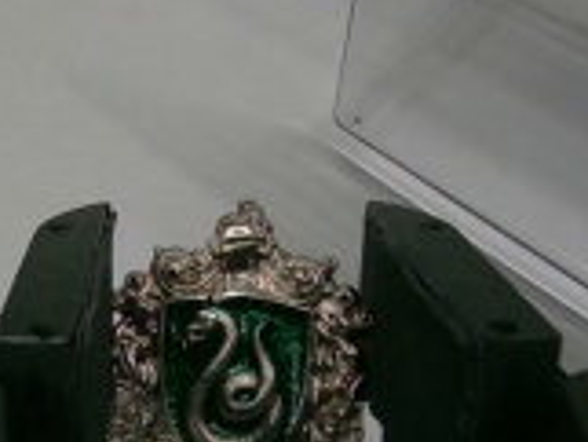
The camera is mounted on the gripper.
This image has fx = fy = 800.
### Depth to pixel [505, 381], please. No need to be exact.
74 mm

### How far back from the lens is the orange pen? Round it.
Not in this picture

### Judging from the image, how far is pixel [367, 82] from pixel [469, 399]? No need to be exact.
116 mm

